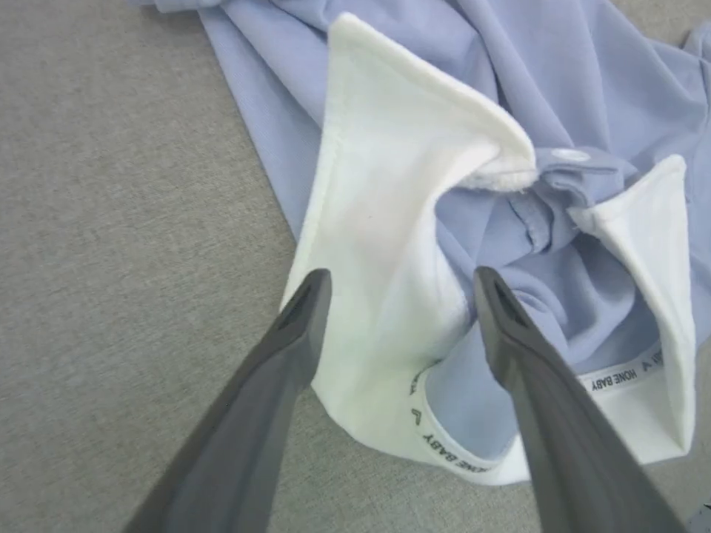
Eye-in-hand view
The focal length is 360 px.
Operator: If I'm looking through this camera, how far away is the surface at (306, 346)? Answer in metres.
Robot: Estimated at 0.088 m.
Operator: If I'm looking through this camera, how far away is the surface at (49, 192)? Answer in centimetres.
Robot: The camera is 15.6 cm from the surface at (49, 192).
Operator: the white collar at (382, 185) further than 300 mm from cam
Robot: No
